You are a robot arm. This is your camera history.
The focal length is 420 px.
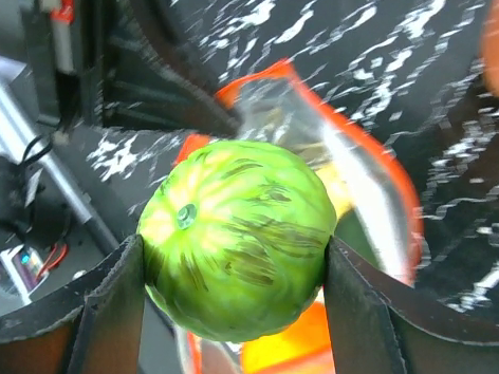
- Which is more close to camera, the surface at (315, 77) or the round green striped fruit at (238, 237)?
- The round green striped fruit at (238, 237).
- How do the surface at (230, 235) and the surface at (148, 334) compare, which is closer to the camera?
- The surface at (230, 235).
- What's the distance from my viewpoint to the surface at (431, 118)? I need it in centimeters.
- 43.0 cm.
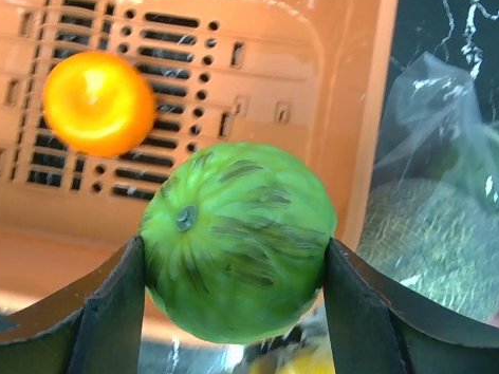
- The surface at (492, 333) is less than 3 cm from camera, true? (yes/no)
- No.
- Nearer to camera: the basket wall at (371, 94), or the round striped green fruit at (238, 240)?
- The round striped green fruit.
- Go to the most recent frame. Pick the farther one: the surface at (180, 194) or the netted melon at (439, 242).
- The netted melon at (439, 242).
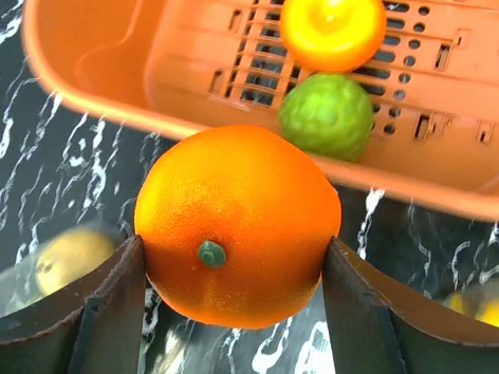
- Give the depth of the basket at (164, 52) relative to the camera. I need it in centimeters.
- 42.0 cm.
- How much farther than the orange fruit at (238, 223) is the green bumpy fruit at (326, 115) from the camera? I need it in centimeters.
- 17.4 cm.
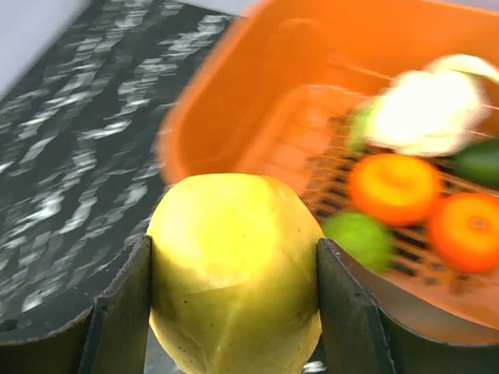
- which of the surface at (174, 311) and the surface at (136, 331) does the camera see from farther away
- The surface at (174, 311).
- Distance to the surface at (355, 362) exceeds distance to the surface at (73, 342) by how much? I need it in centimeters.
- 2.5 cm.
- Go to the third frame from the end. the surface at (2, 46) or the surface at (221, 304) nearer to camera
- The surface at (221, 304).
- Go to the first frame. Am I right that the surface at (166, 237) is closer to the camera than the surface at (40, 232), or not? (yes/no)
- Yes.
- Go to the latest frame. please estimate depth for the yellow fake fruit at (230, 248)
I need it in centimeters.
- 12.7 cm.
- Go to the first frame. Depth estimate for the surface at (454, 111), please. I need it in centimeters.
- 42.6 cm.
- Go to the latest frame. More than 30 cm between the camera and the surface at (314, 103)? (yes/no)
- Yes.
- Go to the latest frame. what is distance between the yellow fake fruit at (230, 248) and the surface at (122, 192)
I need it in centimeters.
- 45.9 cm.
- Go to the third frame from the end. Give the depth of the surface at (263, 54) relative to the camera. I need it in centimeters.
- 36.2 cm.
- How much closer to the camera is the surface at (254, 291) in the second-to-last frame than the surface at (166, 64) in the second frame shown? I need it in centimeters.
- 23.3 cm.
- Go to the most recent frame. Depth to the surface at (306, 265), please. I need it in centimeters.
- 13.4 cm.
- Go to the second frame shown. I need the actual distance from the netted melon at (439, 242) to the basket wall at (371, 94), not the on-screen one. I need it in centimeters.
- 10.7 cm.
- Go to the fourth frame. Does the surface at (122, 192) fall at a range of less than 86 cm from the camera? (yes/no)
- Yes.
